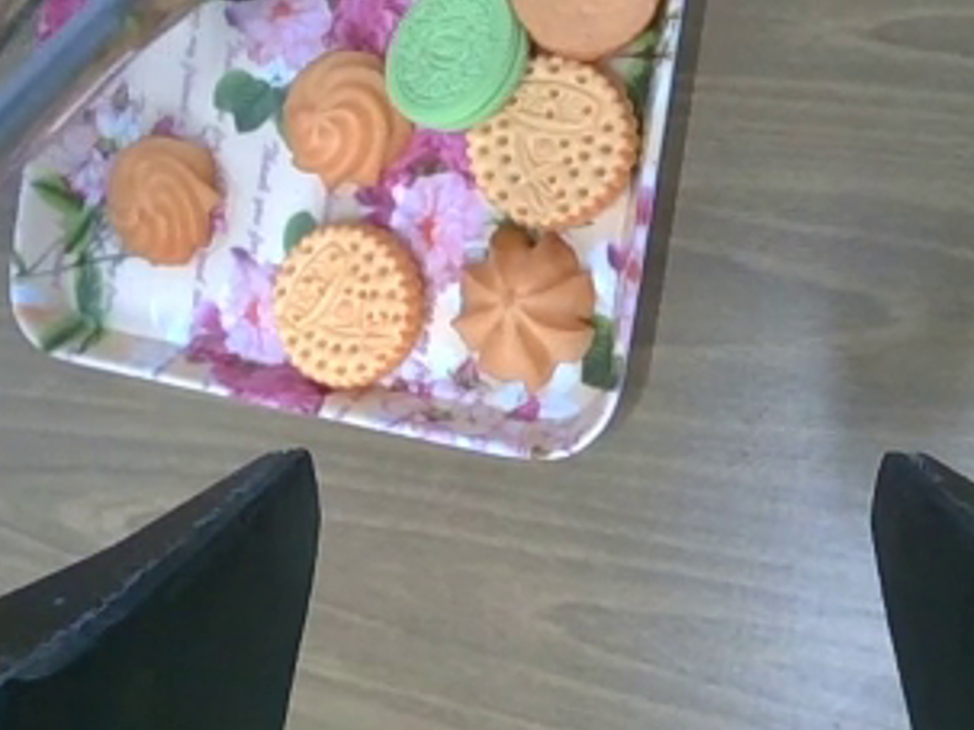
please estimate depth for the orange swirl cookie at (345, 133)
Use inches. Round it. around 14 inches
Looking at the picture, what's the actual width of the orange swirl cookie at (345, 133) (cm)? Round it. around 3 centimetres
